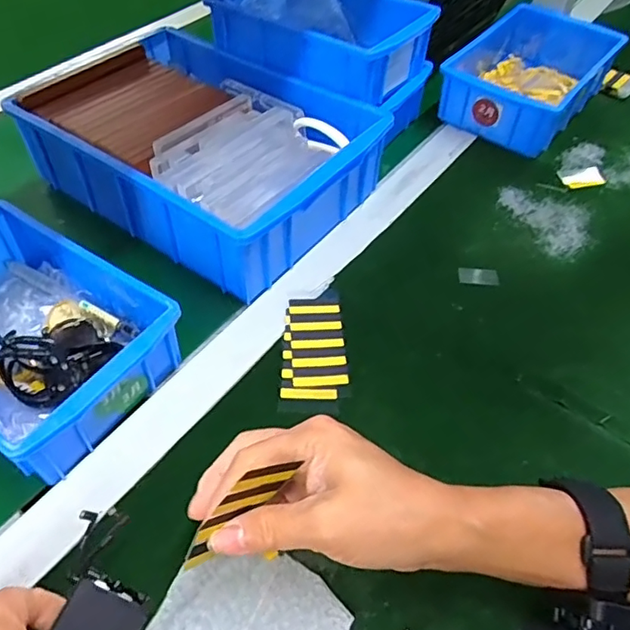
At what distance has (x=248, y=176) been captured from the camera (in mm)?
432

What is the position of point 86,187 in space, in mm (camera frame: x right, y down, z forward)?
(-205, -114, 496)

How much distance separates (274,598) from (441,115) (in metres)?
0.517

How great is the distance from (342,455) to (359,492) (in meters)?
0.019

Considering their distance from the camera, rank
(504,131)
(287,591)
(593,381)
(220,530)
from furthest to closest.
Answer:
1. (504,131)
2. (593,381)
3. (287,591)
4. (220,530)

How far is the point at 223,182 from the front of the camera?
1.403 feet

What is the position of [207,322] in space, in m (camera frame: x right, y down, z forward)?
(-0.096, 0.007, 0.493)

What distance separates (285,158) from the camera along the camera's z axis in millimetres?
457

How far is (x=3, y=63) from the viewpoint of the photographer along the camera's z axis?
2.509ft

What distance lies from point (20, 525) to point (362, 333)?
0.850 feet

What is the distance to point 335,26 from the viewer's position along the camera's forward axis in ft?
1.910

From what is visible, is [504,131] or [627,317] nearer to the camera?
[627,317]

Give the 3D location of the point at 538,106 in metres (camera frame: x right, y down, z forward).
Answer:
(0.221, -0.205, 0.546)

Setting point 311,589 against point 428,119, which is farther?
point 428,119

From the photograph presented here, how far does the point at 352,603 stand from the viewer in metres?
0.310

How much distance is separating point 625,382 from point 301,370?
240 millimetres

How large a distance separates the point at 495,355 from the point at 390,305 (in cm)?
8.8

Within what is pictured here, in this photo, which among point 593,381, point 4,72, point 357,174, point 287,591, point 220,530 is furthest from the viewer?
point 4,72

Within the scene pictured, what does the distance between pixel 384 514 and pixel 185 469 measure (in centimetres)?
16.1

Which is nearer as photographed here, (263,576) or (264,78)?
(263,576)

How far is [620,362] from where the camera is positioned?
0.419 metres

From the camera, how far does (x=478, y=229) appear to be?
1.717 feet

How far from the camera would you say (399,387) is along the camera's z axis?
40.1 centimetres
